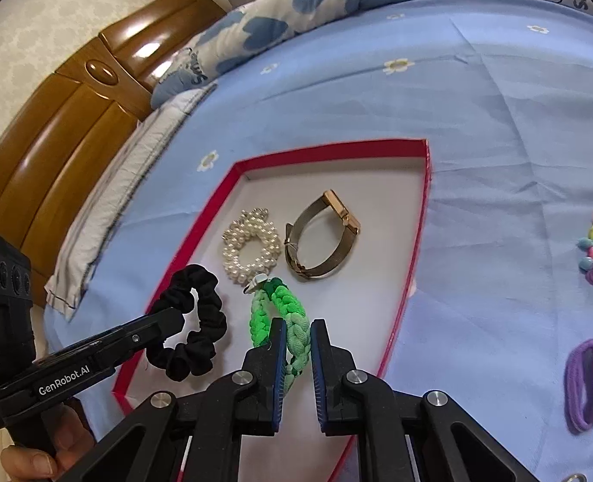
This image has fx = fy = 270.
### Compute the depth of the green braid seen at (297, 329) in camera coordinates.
123 mm

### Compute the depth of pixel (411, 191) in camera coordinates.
182 mm

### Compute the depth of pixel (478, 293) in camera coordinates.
123 mm

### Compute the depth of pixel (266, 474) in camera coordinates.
115 mm

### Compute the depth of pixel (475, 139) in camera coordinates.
173 mm

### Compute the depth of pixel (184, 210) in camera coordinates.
345 mm

